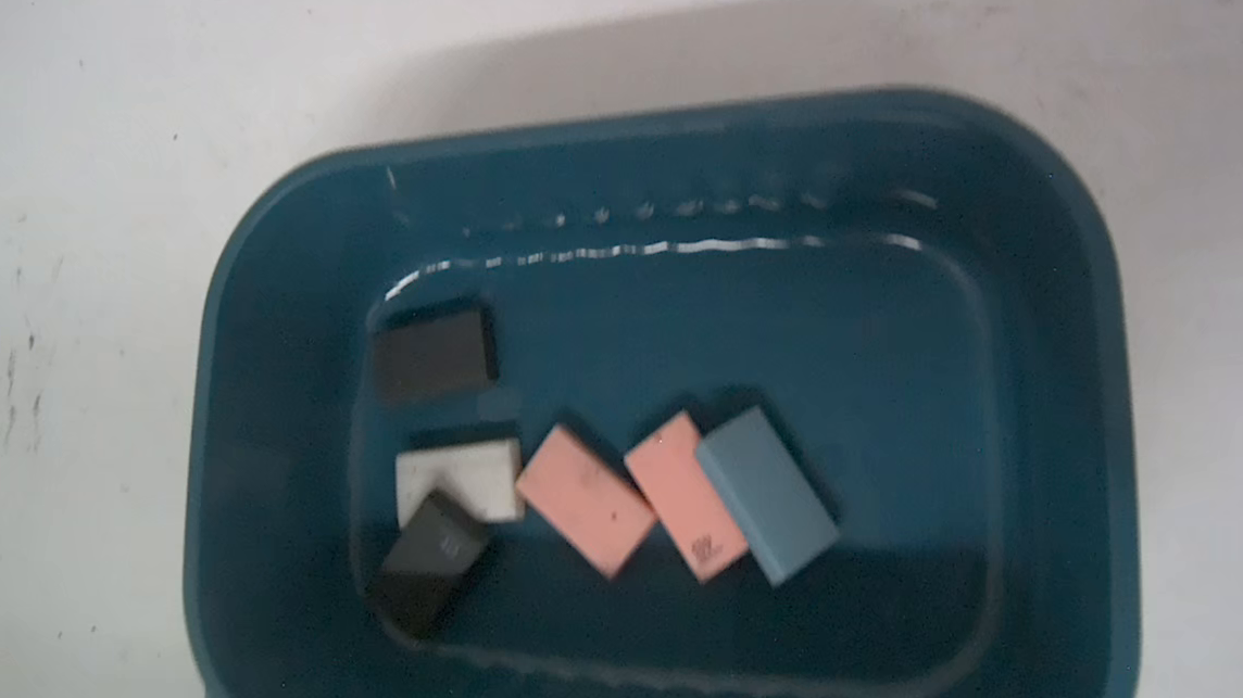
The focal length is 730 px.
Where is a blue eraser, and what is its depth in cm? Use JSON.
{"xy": [752, 471], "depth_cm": 21.9}
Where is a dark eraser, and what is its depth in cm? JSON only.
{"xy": [434, 358], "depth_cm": 26.0}
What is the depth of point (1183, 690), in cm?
20.1
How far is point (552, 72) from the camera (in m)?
0.274
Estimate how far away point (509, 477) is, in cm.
24.9
